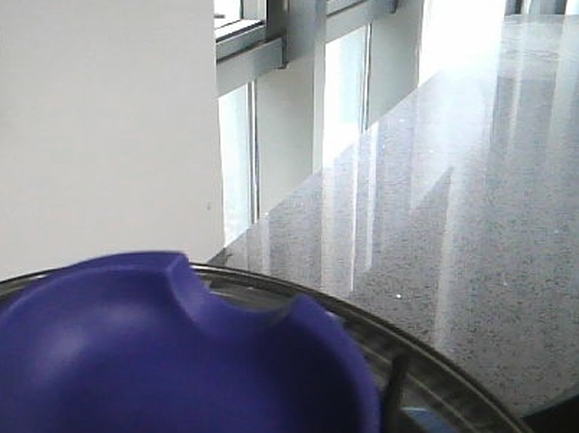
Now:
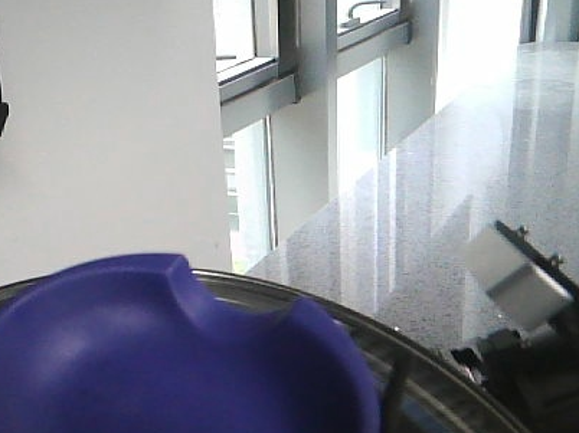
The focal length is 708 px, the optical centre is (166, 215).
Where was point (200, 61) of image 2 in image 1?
[197, 6]
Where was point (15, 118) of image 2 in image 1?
[1, 48]
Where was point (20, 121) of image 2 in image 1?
[5, 58]
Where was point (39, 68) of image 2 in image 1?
out of view
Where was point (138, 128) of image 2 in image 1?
[131, 75]
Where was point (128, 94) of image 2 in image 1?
[122, 36]
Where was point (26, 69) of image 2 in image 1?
out of view
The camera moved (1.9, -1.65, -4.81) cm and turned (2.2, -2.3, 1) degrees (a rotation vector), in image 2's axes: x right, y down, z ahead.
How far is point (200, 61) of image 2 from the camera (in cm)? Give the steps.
Same point in image 1: (197, 6)
Lens distortion: small
With the camera's turn undone = (197, 6) rotated by (-2.2, 2.3, -1) degrees = (222, 34)
Disparity in y = 34 - 61 = -27 px
Pixels from centre = 34 - 215 = -181 px
Depth = (focal length × move down - pixels from centre × move ahead) / disparity = (708 × (-1.65) - (-181) × (-4.81)) / (-27) = (-1168.2 - 870.61) / (-27) = -2038.81 / (-27) = 75.5 cm
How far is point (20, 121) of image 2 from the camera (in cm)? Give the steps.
Same point in image 1: (5, 58)
Lens distortion: small
With the camera's turn undone = (5, 58) rotated by (-2.2, 2.3, -1) degrees = (33, 90)
Disparity in y = 90 - 121 = -31 px
Pixels from centre = 90 - 215 = -125 px
Depth = (focal length × move down - pixels from centre × move ahead) / disparity = (708 × (-1.65) - (-125) × (-4.81)) / (-31) = (-1168.2 - 601.25) / (-31) = -1769.45 / (-31) = 57.1 cm
